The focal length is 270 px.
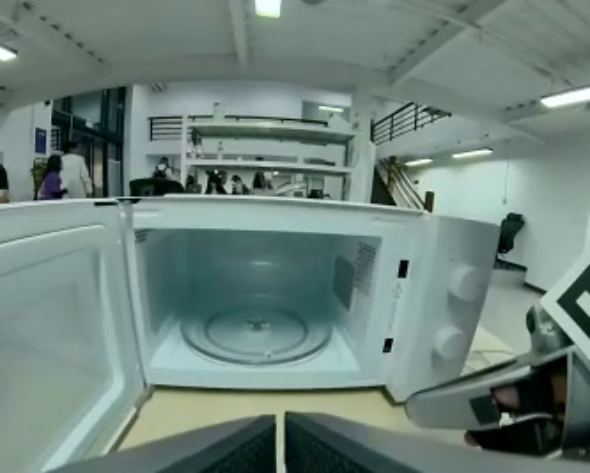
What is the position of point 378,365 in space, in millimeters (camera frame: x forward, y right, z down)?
(325, 114, 170)

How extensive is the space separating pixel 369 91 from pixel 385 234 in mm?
3706

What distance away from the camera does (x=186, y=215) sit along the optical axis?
271 millimetres

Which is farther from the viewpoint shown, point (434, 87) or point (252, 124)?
point (434, 87)

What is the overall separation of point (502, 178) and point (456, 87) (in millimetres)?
2254

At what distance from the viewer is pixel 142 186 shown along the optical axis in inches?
46.95

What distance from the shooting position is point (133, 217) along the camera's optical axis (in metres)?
0.265

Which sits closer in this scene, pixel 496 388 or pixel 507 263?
pixel 496 388

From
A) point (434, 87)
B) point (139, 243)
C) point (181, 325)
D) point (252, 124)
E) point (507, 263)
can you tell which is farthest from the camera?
point (507, 263)

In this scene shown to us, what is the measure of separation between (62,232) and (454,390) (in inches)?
12.46

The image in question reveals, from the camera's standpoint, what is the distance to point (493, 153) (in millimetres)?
4647

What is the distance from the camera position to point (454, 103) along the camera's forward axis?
3.475m

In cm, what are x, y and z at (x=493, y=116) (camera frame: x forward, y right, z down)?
(355.7, 301.0, -194.1)

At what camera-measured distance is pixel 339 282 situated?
46.0 centimetres

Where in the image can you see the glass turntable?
(245,337)

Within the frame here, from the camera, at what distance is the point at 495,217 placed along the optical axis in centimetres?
466.3

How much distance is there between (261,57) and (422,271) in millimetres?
3724

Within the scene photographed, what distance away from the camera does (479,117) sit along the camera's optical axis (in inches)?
139.80
